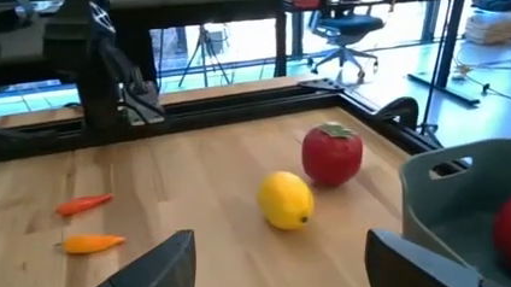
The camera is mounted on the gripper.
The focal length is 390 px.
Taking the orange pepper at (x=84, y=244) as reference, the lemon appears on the right side in the photo.
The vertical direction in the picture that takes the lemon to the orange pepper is down.
